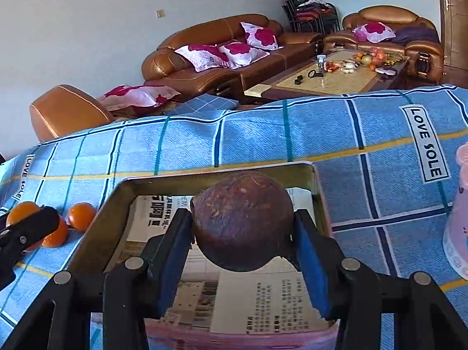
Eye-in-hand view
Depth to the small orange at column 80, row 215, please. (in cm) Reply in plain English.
Relative to the camera, the small orange at column 80, row 215 sits at a depth of 24.7 centimeters.
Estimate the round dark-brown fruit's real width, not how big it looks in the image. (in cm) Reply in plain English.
The real-world width of the round dark-brown fruit is close to 4.6 centimeters.
